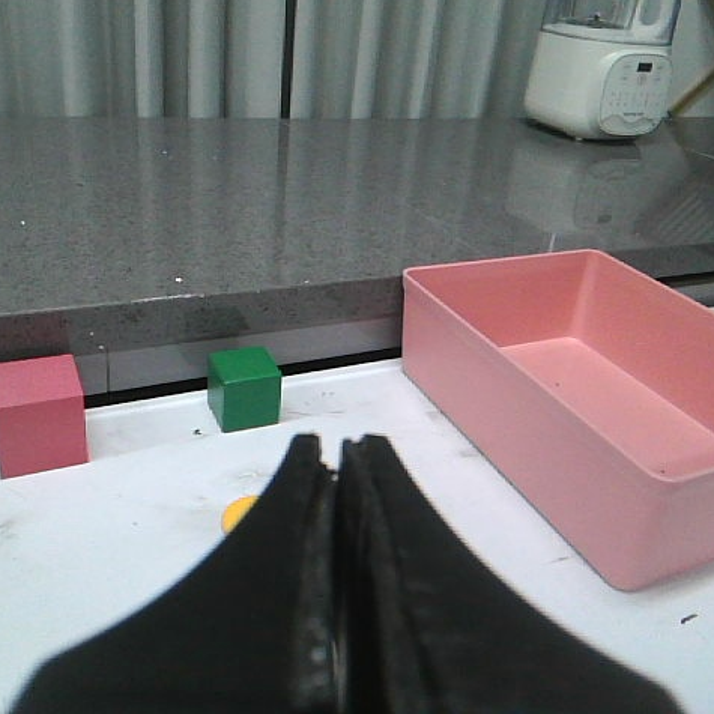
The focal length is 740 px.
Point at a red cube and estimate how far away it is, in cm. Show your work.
Location: (35, 391)
Edge pixels: (31, 360), (45, 469)
Apparent span = √((45 - 31)² + (469 - 360)²) = 110 px
Actual span ≈ 7.9 cm
Distance = focal length · actual span / apparent span = 740 · 7.9 / 110 = 53.1 cm
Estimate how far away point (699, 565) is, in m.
0.503
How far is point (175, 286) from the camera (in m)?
0.608
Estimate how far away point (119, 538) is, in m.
0.482
